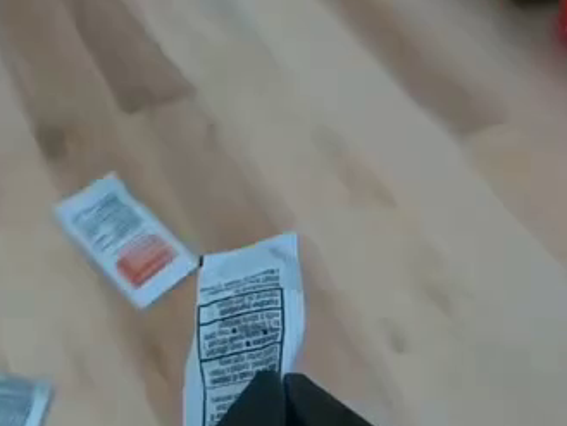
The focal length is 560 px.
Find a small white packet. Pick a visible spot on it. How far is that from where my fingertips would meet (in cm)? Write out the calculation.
Where the fingertips would meet: pixel (285, 394), depth ≈ 10.9 cm
Small white packet: pixel (114, 228), depth ≈ 23.9 cm
Ahead = object depth - fingertip depth = 23.9 - 10.9 = 13.0 cm
Right of the fingertips ≈ -6.0 cm
Down from the fingertips ≈ -4.8 cm
Straight-line distance = √(ahead² + right² + down²) = √(13.0² + (-6.0)² + (-4.8)²) = 15.1 cm
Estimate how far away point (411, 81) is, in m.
0.28
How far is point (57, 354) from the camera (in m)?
0.21
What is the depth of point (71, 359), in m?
0.21
